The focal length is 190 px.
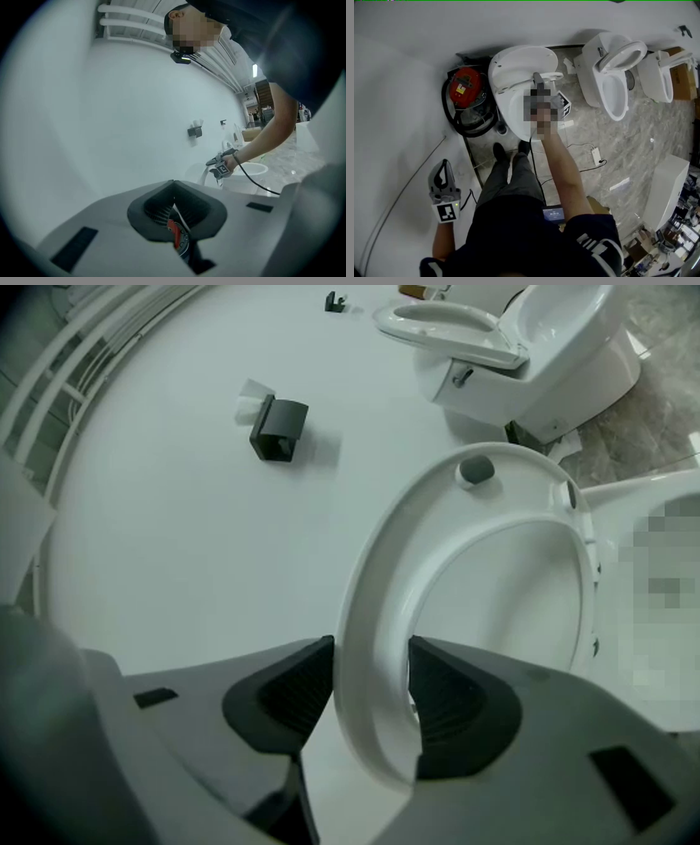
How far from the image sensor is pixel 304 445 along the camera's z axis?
1.764 feet

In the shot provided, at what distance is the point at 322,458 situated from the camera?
0.544m

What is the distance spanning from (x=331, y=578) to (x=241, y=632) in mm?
308

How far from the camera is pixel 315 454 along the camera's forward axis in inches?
21.32

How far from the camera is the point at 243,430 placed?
0.516 metres

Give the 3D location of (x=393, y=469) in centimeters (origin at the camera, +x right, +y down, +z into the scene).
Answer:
(13.9, -31.7, 56.4)

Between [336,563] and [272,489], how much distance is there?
29.6cm

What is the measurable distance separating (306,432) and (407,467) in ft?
1.182

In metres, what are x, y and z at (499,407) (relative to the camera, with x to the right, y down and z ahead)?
(0.473, -0.512, 0.375)

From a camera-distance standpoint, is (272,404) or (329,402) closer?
(272,404)

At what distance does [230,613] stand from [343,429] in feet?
2.227

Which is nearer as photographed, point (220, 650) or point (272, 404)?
point (272, 404)

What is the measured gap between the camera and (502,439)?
1.998ft

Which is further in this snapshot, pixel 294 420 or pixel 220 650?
pixel 220 650

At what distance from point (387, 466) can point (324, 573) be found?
1.322 ft

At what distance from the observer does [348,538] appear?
0.548 meters

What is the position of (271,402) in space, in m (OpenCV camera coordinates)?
(-0.249, -0.470, 0.430)

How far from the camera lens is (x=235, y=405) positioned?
1.673 feet

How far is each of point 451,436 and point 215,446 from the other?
875 mm

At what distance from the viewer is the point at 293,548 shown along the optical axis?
53.2 centimetres

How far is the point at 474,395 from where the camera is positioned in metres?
0.371
